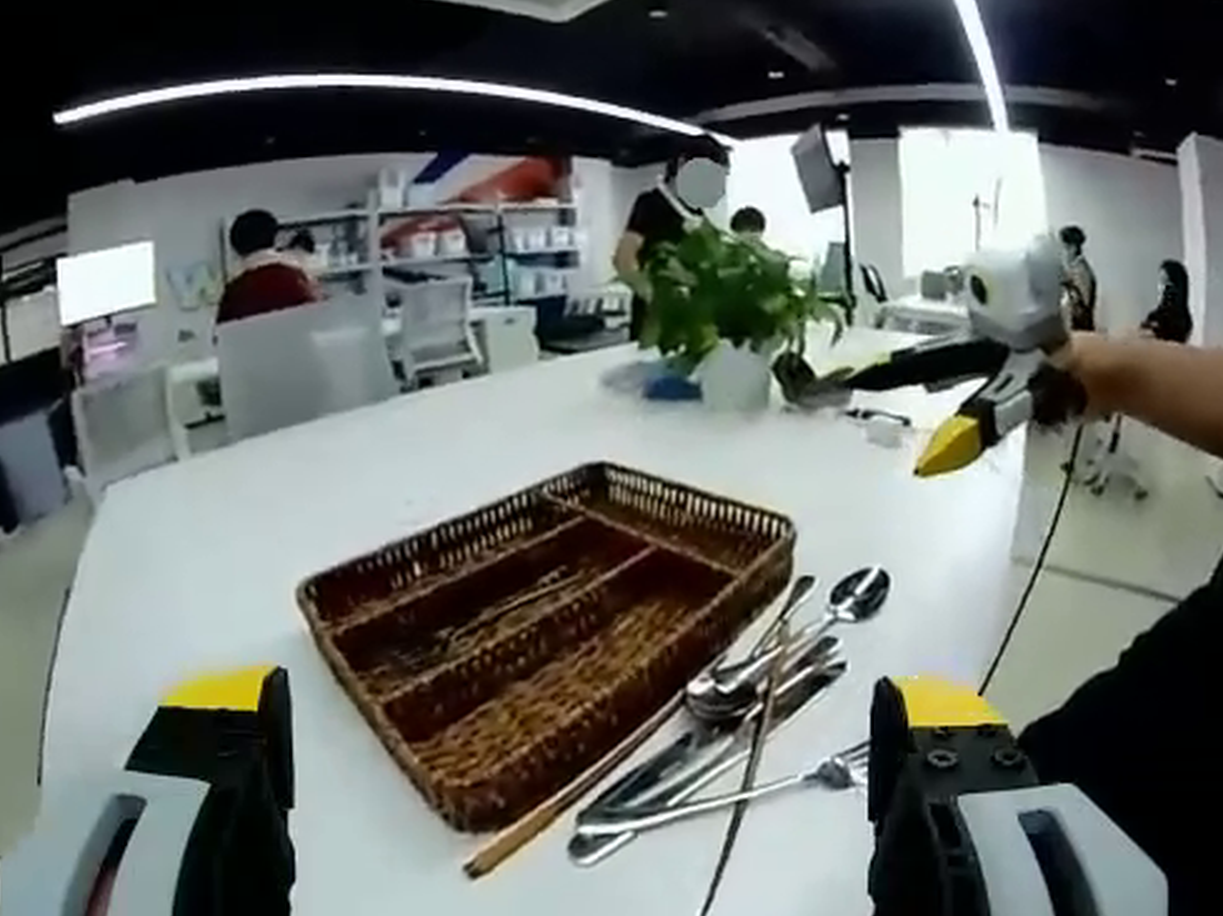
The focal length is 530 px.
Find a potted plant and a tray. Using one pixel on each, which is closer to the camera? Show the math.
Potted plant: at (734, 311), depth: about 81.7 cm
Tray: at (503, 639), depth: about 31.7 cm
Comparison: 31.7 < 81.7
Answer: tray
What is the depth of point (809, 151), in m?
1.899
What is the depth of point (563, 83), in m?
3.681
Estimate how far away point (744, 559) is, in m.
0.451
